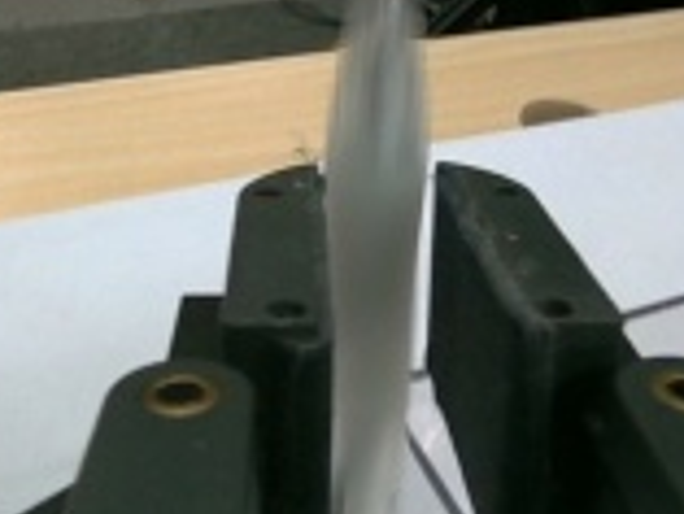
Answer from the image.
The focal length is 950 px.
Question: How far does point [115, 280] lie from the point of view of this shot?
[a] 19.7 inches [b] 11.3 inches
Answer: b

Question: From where this photo was taken, how far away is point [111, 41]?
[a] 209.9 inches [b] 62.8 inches [c] 384.0 inches [d] 114.8 inches
Answer: b

Question: Tell me the distance between the camera and point [463, 150].
[a] 27.8 inches [b] 14.8 inches [c] 7.9 inches
Answer: b

Question: I'm wondering how far point [490, 124] is from point [311, 19].
[a] 111.7 inches [b] 227.0 inches [c] 54.9 inches
Answer: c

Question: Can you tell how far point [568, 185] is from the camera?
[a] 32.1 inches [b] 14.7 inches [c] 6.7 inches [d] 3.1 inches
Answer: b

Question: What's the distance to point [490, 124] from the camera position?
[a] 59.7 inches [b] 25.9 inches [c] 39.3 inches [d] 17.0 inches
Answer: d

Question: So how far away from us is point [224, 45] in this picture?
[a] 39.0 inches [b] 183.7 inches [c] 109.6 inches [d] 65.3 inches
Answer: d

Question: Find the real distance, not the image one, between point [224, 45] and point [463, 150].
[a] 105.9 inches [b] 53.3 inches [c] 75.1 inches
Answer: b

